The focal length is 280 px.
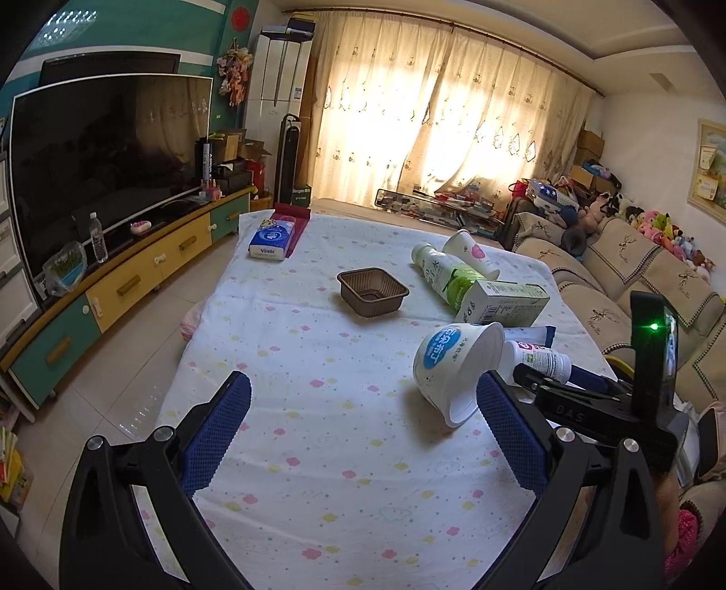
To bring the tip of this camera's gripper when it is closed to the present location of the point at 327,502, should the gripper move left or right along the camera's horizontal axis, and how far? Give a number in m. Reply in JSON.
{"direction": "left", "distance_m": 0.022}

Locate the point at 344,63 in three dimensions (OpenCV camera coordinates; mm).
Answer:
(-160, -2315, 2026)

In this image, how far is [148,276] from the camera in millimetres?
1122

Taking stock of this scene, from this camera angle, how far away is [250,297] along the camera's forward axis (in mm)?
310

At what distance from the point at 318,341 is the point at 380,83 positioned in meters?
2.828

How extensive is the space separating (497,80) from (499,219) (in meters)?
1.478

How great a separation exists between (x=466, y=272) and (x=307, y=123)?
269.0 cm

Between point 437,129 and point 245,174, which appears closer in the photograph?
point 245,174

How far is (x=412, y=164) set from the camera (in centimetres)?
257.4

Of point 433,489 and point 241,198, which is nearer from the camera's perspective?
point 433,489

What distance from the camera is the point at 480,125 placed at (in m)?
2.177

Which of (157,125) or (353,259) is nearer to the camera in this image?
(353,259)

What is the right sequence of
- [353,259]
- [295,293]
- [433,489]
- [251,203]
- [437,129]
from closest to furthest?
[433,489], [295,293], [353,259], [251,203], [437,129]

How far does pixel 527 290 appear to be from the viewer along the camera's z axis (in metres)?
0.301

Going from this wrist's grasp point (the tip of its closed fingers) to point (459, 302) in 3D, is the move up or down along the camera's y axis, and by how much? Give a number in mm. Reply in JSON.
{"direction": "up", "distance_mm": 30}

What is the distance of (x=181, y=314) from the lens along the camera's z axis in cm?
119.7

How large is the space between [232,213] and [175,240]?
57.7 cm

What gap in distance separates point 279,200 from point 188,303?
139.0cm

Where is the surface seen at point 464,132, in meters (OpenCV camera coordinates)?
(1.016, -1.639, 2.262)

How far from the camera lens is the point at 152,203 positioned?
1.265 m

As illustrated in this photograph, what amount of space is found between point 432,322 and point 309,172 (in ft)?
8.883

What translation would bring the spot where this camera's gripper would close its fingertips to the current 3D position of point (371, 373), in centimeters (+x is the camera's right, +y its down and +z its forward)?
(1.0, 3.4, 12.3)

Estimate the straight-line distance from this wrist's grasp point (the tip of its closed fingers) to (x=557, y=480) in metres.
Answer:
0.099

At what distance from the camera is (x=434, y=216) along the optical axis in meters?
2.436

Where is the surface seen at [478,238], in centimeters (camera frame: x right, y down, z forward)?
(105.6, -55.0, 232.3)

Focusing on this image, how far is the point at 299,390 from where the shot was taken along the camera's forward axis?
0.733 feet

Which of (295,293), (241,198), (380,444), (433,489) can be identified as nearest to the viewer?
(433,489)
